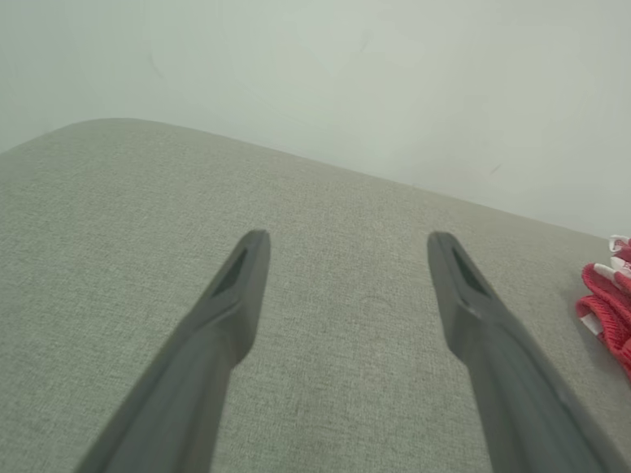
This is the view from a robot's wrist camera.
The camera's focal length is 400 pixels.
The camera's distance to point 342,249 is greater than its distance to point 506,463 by 259 mm.
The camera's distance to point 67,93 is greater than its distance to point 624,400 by 426 mm.
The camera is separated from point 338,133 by 655 mm.
